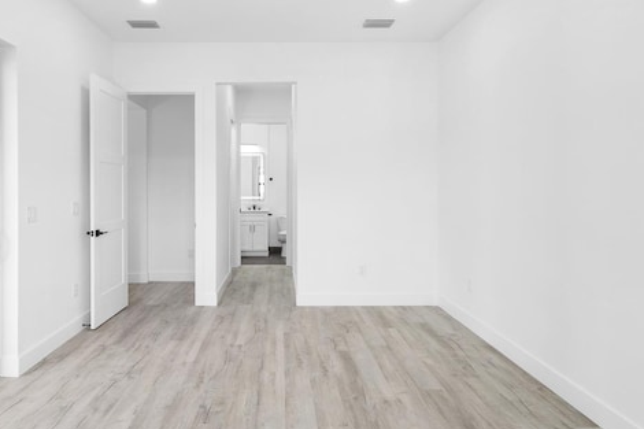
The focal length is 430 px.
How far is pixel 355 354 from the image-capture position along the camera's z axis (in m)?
3.31

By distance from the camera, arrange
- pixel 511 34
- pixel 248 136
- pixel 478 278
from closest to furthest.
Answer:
pixel 511 34, pixel 478 278, pixel 248 136

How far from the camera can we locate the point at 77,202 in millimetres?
3491

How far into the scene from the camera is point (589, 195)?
251cm

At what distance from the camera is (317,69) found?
15.0ft

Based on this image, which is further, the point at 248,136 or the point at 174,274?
the point at 248,136

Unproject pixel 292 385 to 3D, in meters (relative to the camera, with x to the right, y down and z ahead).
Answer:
(-0.19, 1.07, 2.73)

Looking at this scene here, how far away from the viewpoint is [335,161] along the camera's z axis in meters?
4.64

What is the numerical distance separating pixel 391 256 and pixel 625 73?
282cm

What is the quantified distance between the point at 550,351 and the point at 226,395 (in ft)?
6.52

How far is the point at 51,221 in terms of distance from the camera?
3083 mm

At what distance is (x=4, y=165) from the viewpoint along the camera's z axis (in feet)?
8.65

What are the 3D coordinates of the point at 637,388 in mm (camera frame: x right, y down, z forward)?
(1451, 806, 2216)

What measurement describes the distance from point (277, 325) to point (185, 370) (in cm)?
120

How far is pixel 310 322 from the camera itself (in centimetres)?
407

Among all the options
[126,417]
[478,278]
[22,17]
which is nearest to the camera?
[126,417]

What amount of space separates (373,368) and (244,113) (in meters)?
4.60

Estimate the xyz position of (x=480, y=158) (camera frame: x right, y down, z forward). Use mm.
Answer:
(1294, -469, 3760)

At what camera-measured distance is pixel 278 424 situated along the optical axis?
7.45 feet

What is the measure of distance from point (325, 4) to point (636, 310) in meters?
2.97

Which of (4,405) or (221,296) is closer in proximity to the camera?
(4,405)

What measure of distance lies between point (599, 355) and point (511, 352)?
0.87 metres

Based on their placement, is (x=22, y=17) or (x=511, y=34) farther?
(x=511, y=34)
